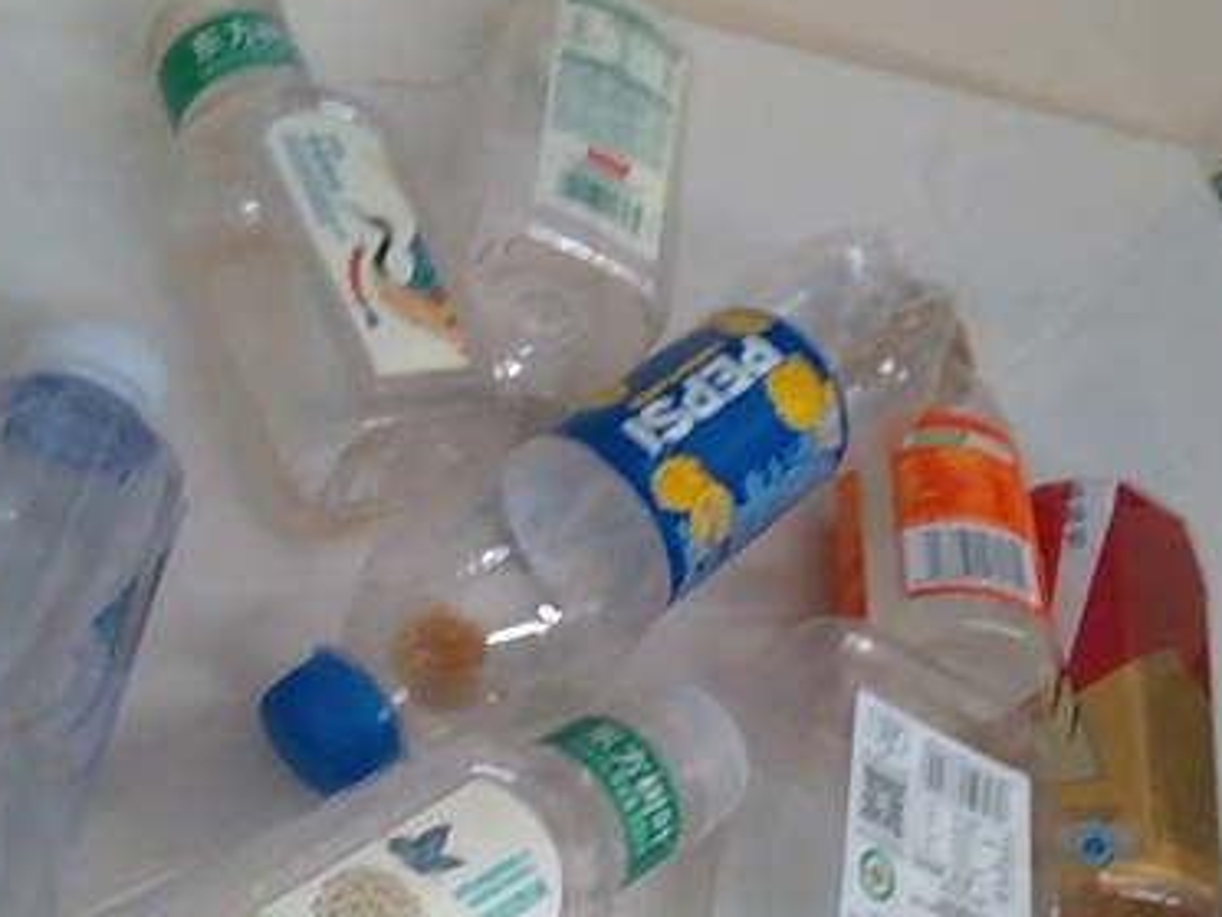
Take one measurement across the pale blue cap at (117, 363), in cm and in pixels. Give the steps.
Real size ~ 2.8 cm
Endpoints: (36, 337), (164, 379)
Size in the image = sqrt((164 - 36)**2 + (379 - 337)**2) = 135 px
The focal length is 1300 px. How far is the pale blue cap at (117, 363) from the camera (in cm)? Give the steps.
Distance = focal length * real size / size in the image = 1300 * 2.8 / 135 = 27.0 cm
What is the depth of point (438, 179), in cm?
41.2
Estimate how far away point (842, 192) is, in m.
0.518
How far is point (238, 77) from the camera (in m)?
0.325
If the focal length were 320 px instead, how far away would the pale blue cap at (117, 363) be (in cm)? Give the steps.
Distance = focal length * real size / size in the image = 320 * 2.8 / 135 = 6.6 cm
